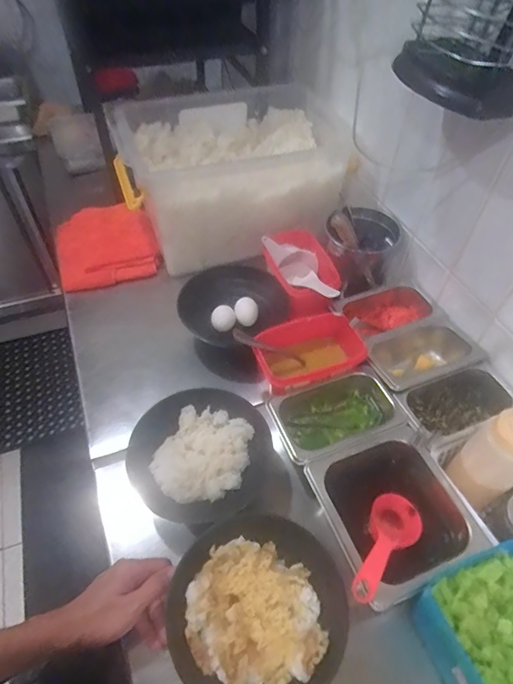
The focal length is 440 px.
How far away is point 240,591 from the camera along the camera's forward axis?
18.08 inches

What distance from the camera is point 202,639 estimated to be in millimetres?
456

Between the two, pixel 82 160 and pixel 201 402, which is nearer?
pixel 201 402

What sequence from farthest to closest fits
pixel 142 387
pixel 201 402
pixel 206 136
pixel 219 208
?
pixel 206 136, pixel 219 208, pixel 142 387, pixel 201 402

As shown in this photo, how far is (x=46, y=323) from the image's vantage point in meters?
1.78

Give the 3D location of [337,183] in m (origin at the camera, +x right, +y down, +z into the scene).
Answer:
(0.156, -0.304, 0.841)

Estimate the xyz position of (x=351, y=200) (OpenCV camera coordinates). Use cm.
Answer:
(18.7, -27.9, 86.0)

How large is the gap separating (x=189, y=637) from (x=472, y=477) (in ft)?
1.24

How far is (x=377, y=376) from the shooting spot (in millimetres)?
647

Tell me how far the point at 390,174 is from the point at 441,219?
0.471 ft

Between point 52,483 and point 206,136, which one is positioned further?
point 52,483

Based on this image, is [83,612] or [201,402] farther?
[201,402]

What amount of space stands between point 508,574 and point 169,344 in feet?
1.83

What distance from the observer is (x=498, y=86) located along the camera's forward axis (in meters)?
0.48

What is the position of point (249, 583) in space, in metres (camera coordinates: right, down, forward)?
(-0.007, 0.257, 0.467)

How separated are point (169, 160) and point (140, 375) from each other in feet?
1.57

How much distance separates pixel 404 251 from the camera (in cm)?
77.7

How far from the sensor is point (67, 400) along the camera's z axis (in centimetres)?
162.8

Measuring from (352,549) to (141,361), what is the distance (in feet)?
1.42

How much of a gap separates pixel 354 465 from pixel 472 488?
0.15 meters

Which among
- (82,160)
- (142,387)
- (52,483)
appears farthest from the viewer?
(52,483)

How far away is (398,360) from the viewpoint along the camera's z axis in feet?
2.41

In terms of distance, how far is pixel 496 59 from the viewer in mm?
463
